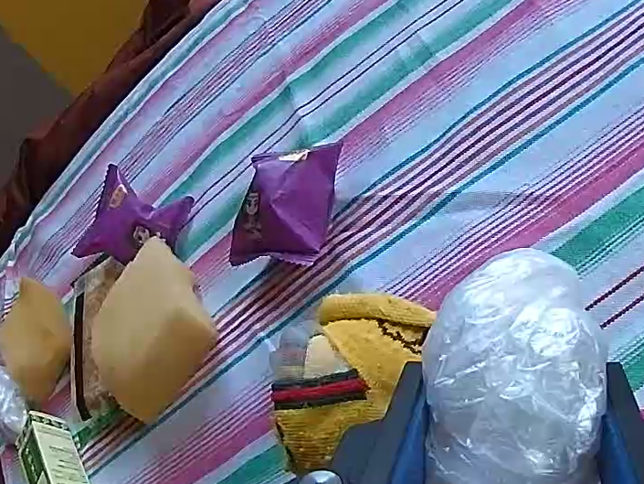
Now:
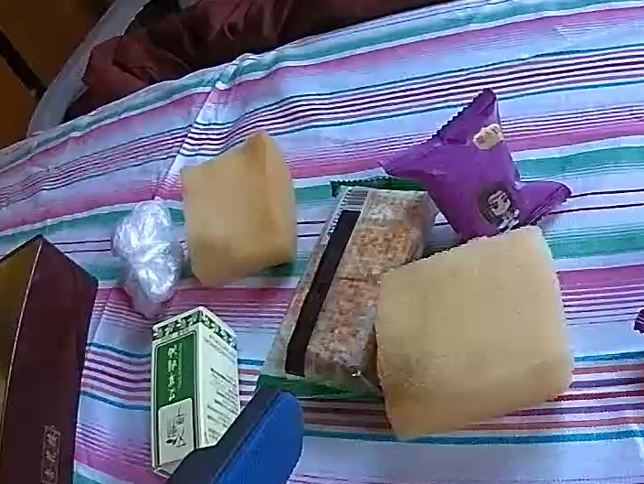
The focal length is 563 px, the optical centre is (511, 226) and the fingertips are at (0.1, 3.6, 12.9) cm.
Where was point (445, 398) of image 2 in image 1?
[135, 379]
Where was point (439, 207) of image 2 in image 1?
[118, 260]
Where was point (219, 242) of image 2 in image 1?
[29, 364]
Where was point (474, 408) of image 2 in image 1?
[162, 376]
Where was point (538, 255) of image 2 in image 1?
[154, 253]
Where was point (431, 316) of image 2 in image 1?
[111, 331]
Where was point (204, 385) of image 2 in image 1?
[48, 459]
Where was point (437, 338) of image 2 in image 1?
[115, 343]
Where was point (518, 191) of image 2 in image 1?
[150, 220]
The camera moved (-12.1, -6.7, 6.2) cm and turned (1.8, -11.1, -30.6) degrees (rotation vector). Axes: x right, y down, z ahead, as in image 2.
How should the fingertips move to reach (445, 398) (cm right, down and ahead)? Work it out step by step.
In image 1: (135, 379)
Lens distortion: too large to triangulate
Estimated depth ~ 18.0 cm
Right of the camera ~ -2.2 cm
Down from the camera ~ 5.7 cm
Offset = (right, down, depth) - fingertips = (-2.2, 5.7, 18.0) - (0.1, 3.6, 12.9) = (-2.3, 2.1, 5.1) cm
Is that point where the fingertips would close? no
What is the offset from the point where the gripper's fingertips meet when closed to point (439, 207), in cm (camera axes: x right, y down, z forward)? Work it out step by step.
In image 1: (118, 260)
Lens distortion: too large to triangulate
Estimated depth ~ 23.5 cm
Right of the camera = (x - centre x) * depth / focal length = (439 - 511) * 23.5 / 563 = -3.0 cm
Down from the camera = (y - centre y) * depth / focal length = (207 - 226) * 23.5 / 563 = -0.8 cm
Offset = (right, down, depth) - fingertips = (-3.0, -0.8, 23.5) - (0.1, 3.6, 12.9) = (-3.1, -4.4, 10.6) cm
Is that point where the fingertips would close? no
